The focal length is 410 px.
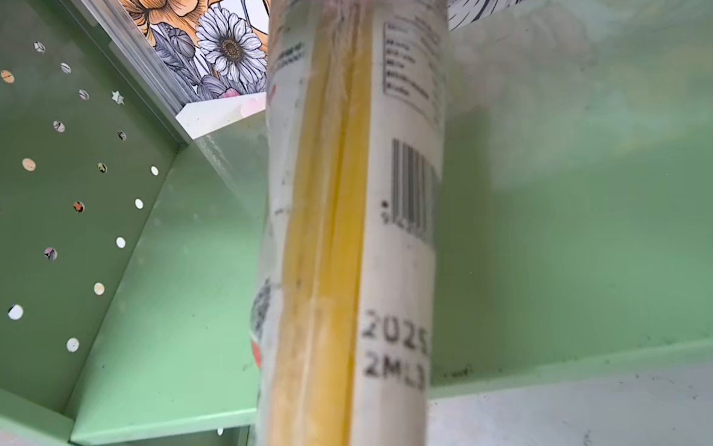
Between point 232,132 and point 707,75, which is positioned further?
point 232,132

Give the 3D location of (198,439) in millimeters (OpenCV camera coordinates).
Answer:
(-99, 125, 249)

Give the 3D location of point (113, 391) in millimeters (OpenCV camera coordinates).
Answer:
(-107, 69, 172)

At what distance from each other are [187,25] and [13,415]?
0.597m

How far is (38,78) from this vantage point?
0.657 feet

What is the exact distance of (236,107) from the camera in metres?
0.609

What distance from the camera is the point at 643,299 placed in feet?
0.389

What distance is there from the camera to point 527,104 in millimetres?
182

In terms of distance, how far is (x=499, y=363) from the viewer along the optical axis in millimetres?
122

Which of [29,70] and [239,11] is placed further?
[239,11]

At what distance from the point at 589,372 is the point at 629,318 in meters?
0.018

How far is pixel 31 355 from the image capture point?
6.60 inches

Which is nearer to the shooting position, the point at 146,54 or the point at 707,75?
the point at 707,75

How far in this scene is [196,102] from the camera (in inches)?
26.67

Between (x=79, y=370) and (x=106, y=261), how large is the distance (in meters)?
0.055

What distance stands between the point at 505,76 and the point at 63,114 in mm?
233

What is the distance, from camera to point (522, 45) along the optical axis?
209mm
